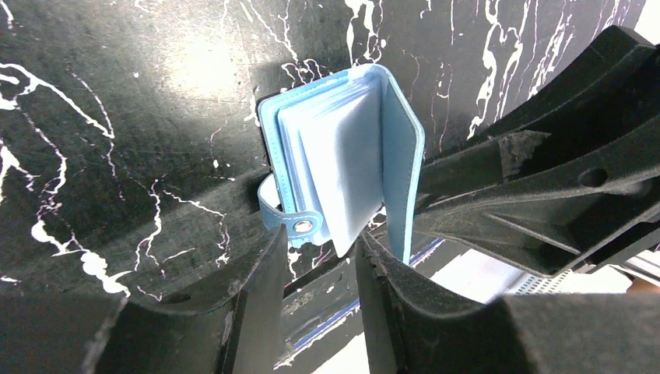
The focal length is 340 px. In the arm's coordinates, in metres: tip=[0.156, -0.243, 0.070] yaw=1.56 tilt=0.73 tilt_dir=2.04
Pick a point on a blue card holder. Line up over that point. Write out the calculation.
Blue card holder: at (342, 128)
Spot straight below the gripper: (258, 180)
Offset right in the image ≈ 0.042 m
Offset up in the image ≈ 0.026 m
Image right, in the arm's axes = (cos(yaw), sin(yaw)) = (cos(1.56), sin(1.56)) = (0.011, 1.000)
Image up, in the arm's axes = (-sin(yaw), cos(yaw)) = (-1.000, 0.011)
Move = offset right × image right + offset up × image up = 0.042 × (0.011, 1.000) + 0.026 × (-1.000, 0.011) = (-0.026, 0.042) m
Goal = tip + move = (0.156, -0.243) + (-0.026, 0.042) = (0.130, -0.201) m
Length of the move = √((-0.026)² + 0.042²) = 0.049 m
Lined up to begin with (within 0.02 m)? 0.049 ≥ 0.02, so no
